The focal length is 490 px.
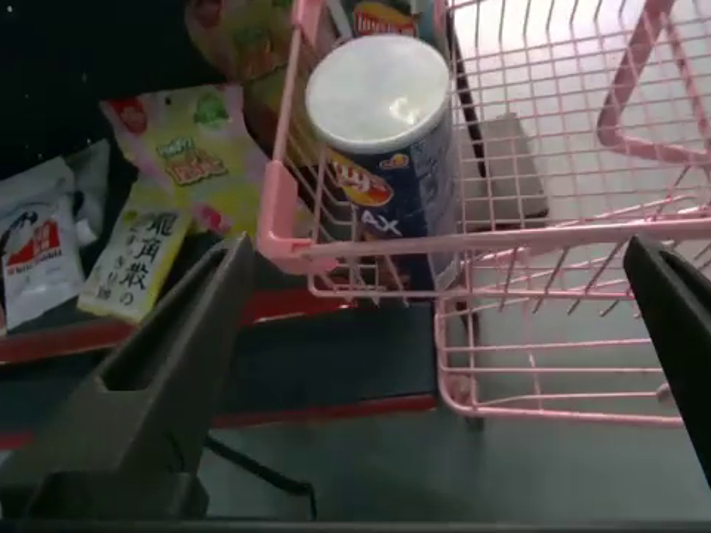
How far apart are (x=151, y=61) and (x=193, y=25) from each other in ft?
0.386

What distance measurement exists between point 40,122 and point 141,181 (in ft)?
0.606

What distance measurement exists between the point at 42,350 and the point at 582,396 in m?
0.850

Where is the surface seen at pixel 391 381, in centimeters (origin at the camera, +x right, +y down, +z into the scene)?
(6.8, 21.1, 89.0)

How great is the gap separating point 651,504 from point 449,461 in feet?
1.126

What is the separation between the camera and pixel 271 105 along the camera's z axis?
22.50 inches

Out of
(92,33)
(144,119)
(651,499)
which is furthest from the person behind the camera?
(651,499)

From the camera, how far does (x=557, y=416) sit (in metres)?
0.746

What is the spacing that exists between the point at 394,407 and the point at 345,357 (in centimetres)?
13.4

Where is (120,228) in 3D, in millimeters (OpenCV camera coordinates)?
(-313, -51, 685)

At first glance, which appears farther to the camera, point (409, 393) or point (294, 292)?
point (409, 393)

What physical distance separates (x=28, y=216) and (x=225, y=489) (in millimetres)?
631

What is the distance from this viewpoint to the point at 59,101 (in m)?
0.714

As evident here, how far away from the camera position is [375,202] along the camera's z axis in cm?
27.4

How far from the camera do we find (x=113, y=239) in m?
0.681

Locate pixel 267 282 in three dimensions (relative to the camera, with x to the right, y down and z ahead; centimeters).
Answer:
(-10.1, 1.9, 58.1)

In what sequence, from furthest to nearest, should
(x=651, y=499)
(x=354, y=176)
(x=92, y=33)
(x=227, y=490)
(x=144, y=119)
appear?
(x=227, y=490)
(x=651, y=499)
(x=92, y=33)
(x=144, y=119)
(x=354, y=176)

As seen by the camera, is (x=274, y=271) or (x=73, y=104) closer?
(x=274, y=271)

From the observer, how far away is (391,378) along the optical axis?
89.1 cm

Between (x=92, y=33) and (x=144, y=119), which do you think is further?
(x=92, y=33)

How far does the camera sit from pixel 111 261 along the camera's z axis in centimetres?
66.2

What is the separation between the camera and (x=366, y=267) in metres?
0.338

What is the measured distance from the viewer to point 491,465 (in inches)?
34.29
